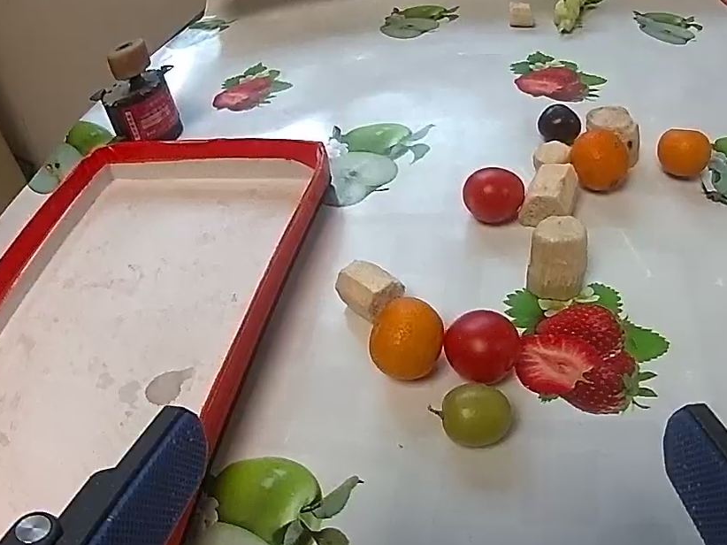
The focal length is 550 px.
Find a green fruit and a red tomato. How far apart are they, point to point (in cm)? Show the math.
Green fruit: pixel (477, 416), depth ≈ 20.6 cm
Red tomato: pixel (481, 347), depth ≈ 22.3 cm
Difference in the image plane ≈ 2.5 cm
Depth difference = 22.3 − 20.6 = 1.7 cm
Straight-line distance = √(difference in the image plane² + depth difference²) = √(2.5² + 1.7²) = 3.0 cm
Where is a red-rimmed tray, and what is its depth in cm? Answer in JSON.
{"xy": [276, 273], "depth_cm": 26.7}
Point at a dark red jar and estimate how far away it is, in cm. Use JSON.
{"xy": [141, 103], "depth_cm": 37.5}
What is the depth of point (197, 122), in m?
0.43
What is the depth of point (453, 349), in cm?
22.7
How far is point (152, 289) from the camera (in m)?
0.29
